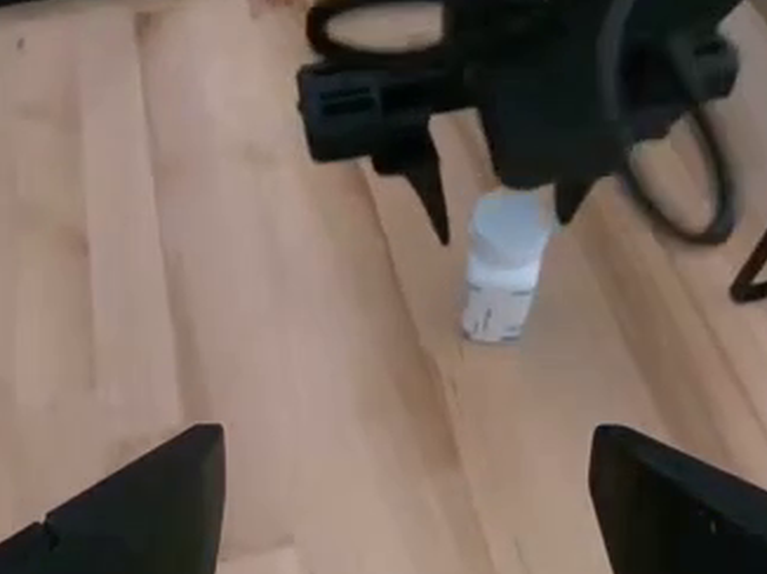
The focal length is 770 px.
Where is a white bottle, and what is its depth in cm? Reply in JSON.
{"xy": [516, 222], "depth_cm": 37.5}
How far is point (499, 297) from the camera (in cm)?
39.9
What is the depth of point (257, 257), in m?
0.478
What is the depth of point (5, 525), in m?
0.394
